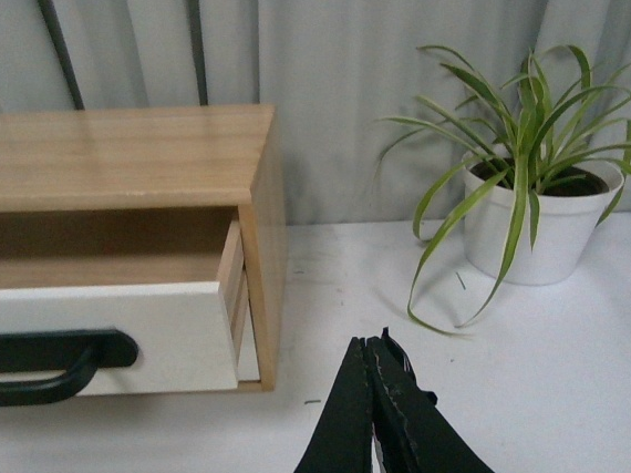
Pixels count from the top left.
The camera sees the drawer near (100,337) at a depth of 0.238 m.
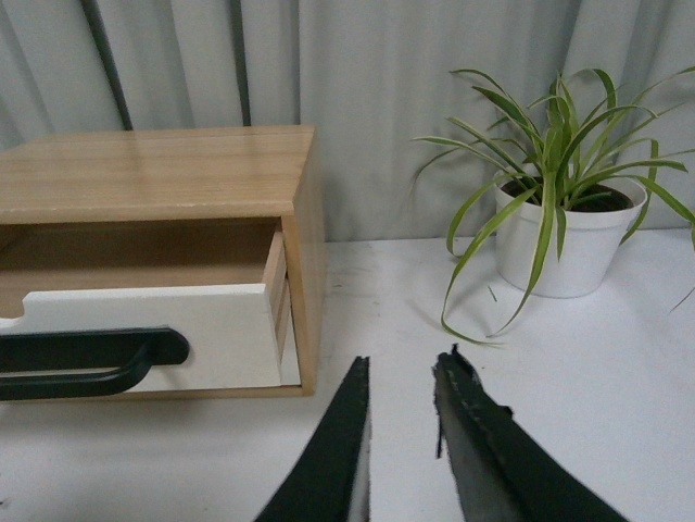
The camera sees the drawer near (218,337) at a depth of 0.264 m.
